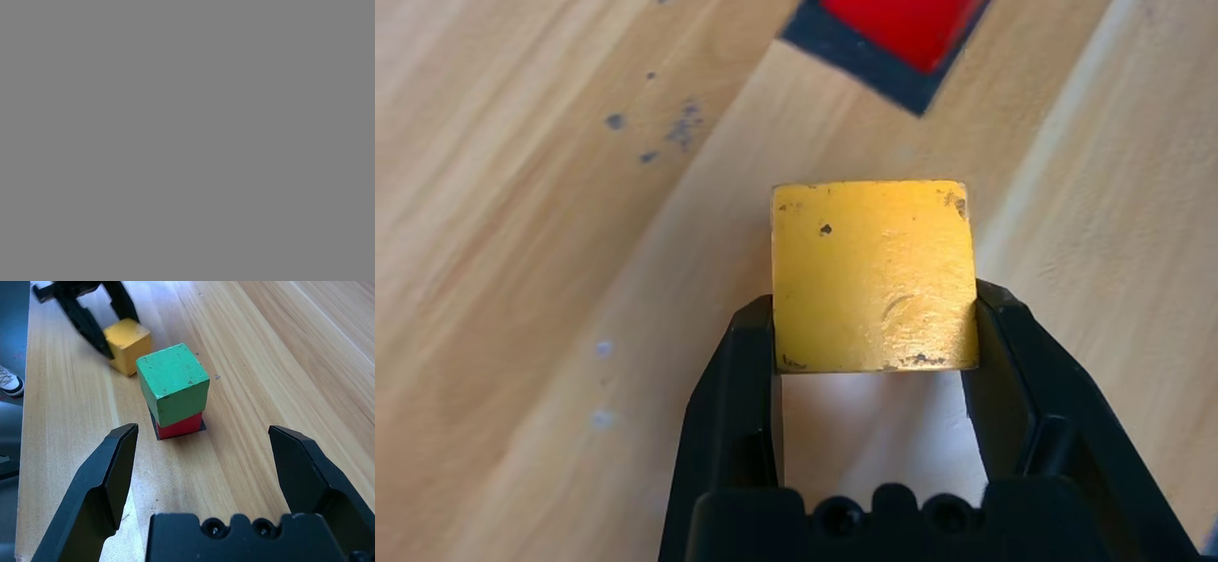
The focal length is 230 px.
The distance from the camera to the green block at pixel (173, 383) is 15 cm.
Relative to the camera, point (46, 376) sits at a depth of 26 cm.
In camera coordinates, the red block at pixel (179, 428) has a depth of 21 cm.
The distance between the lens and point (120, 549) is 17 cm.
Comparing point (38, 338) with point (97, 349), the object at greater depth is point (38, 338).
